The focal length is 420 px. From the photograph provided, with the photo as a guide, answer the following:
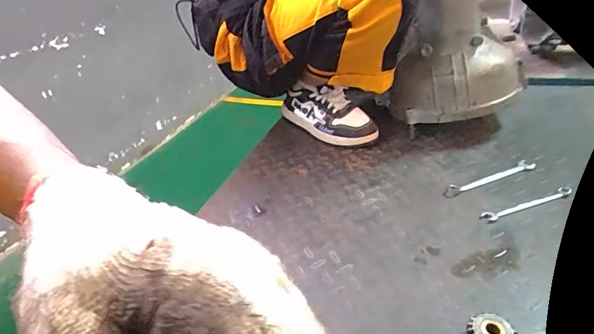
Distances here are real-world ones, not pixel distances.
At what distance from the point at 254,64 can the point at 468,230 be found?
515 millimetres

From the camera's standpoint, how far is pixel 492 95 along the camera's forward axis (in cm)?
76.1

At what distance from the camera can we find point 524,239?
575mm

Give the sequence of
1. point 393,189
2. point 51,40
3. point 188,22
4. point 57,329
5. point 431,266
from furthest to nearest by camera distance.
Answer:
1. point 51,40
2. point 188,22
3. point 393,189
4. point 431,266
5. point 57,329

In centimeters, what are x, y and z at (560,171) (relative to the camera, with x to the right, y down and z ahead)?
(43.6, 0.8, 68.9)

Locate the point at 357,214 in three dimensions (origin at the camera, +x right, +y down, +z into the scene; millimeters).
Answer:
(95, 75, 651)

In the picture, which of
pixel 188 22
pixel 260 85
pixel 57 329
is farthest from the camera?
pixel 188 22

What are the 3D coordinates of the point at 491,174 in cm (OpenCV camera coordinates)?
(33.3, 1.3, 71.1)

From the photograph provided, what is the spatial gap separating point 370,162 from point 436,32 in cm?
26.3

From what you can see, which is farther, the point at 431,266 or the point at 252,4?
the point at 252,4

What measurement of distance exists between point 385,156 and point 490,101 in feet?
0.705

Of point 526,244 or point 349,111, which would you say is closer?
point 526,244

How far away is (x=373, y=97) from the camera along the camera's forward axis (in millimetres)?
894

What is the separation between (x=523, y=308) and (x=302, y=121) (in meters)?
0.555

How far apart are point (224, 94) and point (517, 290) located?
2309 mm

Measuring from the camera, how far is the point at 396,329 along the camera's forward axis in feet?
1.575

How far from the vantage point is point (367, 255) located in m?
0.574

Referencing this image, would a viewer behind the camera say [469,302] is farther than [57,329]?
Yes

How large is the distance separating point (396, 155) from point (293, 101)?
257mm

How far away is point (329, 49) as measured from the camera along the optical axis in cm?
65.7

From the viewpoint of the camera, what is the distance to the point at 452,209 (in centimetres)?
64.2

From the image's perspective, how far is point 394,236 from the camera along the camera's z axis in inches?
23.83

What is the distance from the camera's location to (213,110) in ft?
9.269
